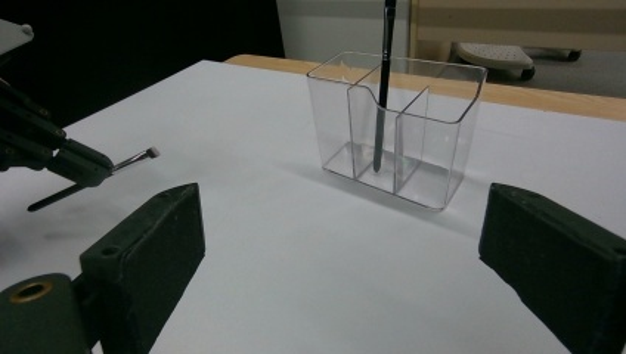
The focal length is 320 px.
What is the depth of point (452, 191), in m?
0.26
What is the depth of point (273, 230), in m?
0.27
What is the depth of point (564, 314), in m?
0.07
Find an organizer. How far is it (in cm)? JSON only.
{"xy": [433, 101], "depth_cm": 26.8}
